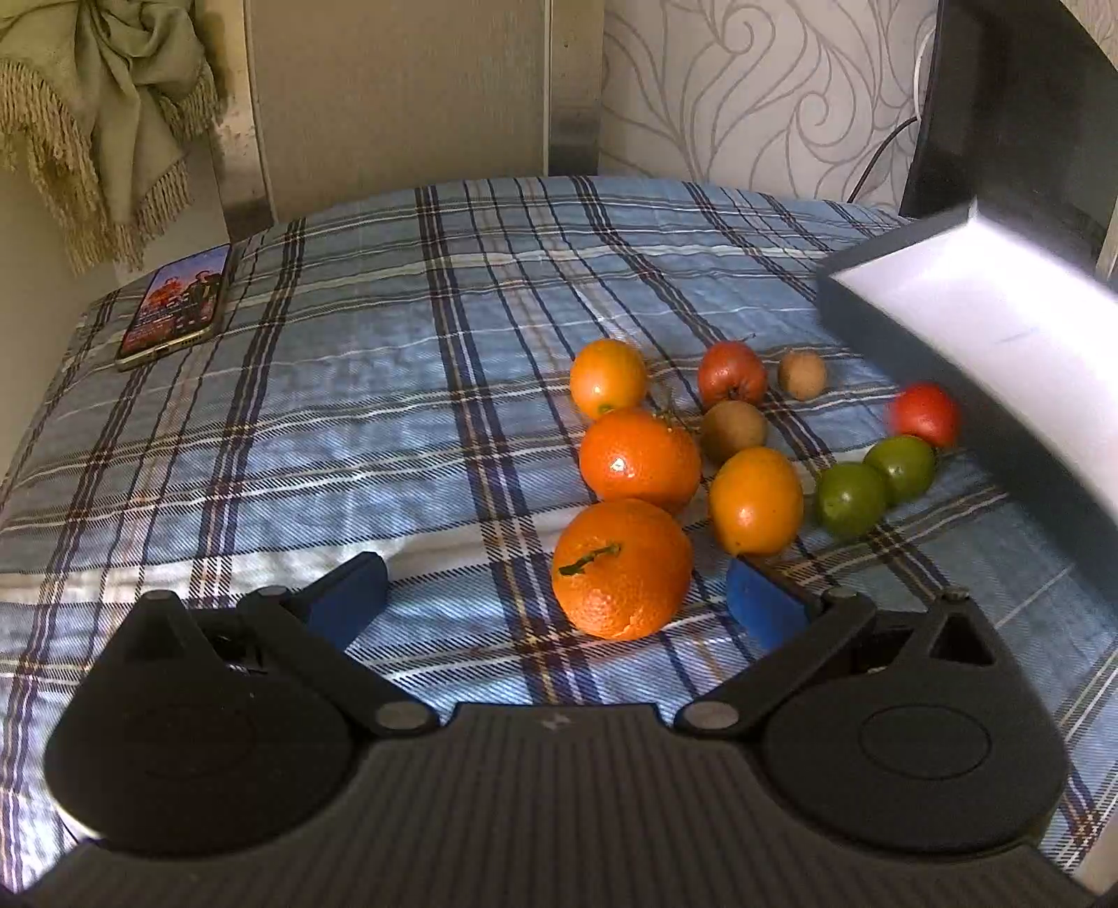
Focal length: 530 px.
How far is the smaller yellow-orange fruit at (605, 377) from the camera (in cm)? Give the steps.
Real span ≈ 3.1 cm
Endpoints: (569, 389), (645, 364)
Span in pixels = √((645 − 569)² + (389 − 364)²) = 80 px
Distance = focal length × real span ÷ span in pixels = 530 × 3.1 ÷ 80 = 20.5 cm
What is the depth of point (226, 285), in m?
0.307
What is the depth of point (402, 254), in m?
0.326
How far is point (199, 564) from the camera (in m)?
0.147
